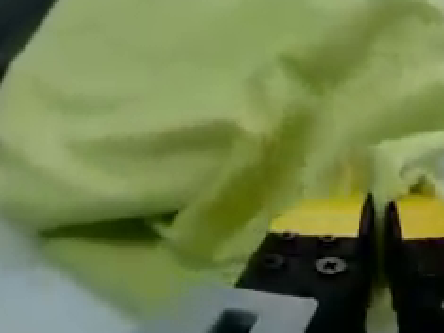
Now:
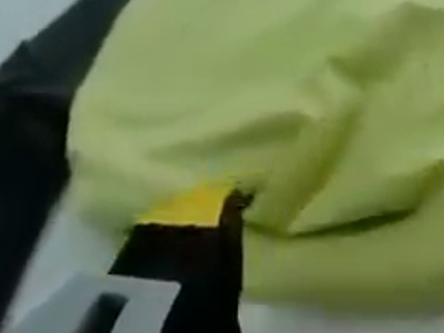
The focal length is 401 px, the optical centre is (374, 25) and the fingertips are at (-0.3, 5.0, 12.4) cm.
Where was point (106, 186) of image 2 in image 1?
[22, 179]
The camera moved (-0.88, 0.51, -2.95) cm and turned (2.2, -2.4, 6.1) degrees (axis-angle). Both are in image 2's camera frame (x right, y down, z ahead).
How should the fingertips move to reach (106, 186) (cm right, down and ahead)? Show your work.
Match in image 1: (22, 179)
Lens distortion: too large to triangulate
Estimated depth ≈ 15.7 cm
Right of the camera ≈ -13.5 cm
Down from the camera ≈ 8.1 cm
Offset = (right, down, depth) − fingertips = (-13.5, 8.1, 15.7) − (-0.3, 5.0, 12.4) = (-13.2, 3.1, 3.3) cm
If I closed now, would that point be between the fingertips? no
